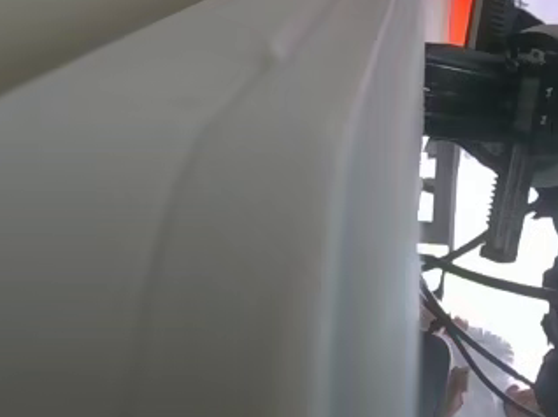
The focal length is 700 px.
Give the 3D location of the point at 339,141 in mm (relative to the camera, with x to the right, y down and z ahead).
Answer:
(5, -6, 58)

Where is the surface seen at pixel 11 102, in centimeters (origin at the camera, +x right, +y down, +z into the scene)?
(-2.6, -1.0, 6.9)

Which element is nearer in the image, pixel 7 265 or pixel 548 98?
pixel 7 265

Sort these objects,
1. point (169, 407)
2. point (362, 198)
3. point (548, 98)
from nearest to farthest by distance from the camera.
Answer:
point (169, 407), point (362, 198), point (548, 98)

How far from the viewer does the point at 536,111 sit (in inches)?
9.79

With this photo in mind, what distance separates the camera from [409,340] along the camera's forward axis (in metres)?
0.13

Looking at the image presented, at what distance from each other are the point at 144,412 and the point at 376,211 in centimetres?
4.9

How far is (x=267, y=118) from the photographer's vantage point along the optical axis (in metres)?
0.06

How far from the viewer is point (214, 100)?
0.217 ft

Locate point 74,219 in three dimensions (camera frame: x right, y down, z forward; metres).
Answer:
(-0.016, 0.001, 0.054)

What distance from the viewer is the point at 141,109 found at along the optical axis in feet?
0.21

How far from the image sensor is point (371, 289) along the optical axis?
8.7 centimetres

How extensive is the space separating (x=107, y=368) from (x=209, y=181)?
0.054ft

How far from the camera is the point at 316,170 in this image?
0.184 feet

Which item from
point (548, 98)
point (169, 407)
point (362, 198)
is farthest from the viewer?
point (548, 98)

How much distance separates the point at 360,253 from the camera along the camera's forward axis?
76mm

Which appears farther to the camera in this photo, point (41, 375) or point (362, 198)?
point (362, 198)

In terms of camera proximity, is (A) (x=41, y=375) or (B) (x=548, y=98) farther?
(B) (x=548, y=98)

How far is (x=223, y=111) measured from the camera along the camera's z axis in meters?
0.06

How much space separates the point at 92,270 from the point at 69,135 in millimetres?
14
